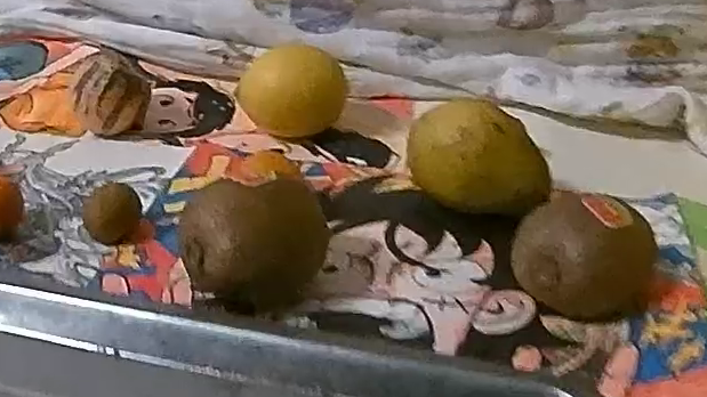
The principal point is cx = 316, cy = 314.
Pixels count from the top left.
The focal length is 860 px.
Question: so where's the kiwi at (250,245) relative to the camera? x, y, z please, in millimeters, axes x right, y down, z forward.
Answer: (-22, -24, 331)

